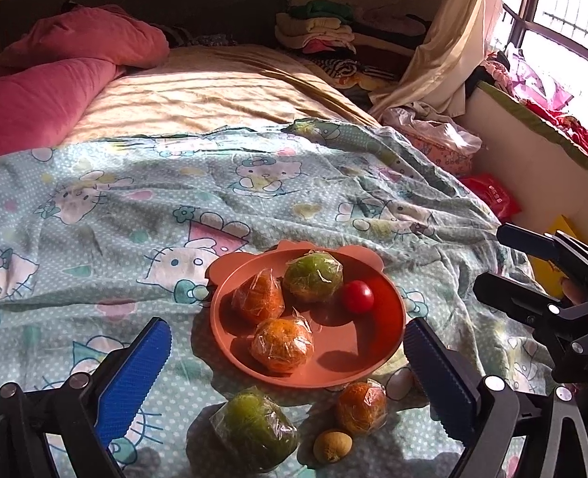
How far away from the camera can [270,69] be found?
90.1 cm

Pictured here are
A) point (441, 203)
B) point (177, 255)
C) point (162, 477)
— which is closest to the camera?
point (162, 477)

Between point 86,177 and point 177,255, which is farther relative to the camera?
point 86,177

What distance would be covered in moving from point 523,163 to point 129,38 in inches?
71.19

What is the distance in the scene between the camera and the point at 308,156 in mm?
446

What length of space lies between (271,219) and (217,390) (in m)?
0.169

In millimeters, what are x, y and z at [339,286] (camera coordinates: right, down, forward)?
(39, 40, 245)

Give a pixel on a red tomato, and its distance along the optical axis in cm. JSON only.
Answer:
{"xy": [357, 296], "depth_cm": 23.8}

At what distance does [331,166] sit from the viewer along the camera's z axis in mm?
438

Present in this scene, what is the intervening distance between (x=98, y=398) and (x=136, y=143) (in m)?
0.414

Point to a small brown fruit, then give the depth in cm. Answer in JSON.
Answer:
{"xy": [332, 447], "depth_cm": 14.9}

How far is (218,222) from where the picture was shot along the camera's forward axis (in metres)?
0.269

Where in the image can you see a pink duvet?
[3,107]

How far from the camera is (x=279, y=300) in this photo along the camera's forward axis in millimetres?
219

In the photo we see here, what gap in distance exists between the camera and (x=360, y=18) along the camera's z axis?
4.368 feet

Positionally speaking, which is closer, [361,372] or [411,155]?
[361,372]

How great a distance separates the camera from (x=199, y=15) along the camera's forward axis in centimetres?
127.1

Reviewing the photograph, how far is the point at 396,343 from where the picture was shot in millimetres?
198

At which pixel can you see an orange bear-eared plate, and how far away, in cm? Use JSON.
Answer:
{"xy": [347, 351], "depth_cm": 21.8}

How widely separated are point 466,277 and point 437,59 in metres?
1.426

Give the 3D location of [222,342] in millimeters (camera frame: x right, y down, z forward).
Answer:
(-50, 72, 189)

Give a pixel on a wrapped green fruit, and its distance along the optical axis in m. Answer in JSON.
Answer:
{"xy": [313, 270], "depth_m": 0.232}

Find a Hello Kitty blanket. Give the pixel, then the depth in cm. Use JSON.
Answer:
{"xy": [97, 235], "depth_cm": 23.3}
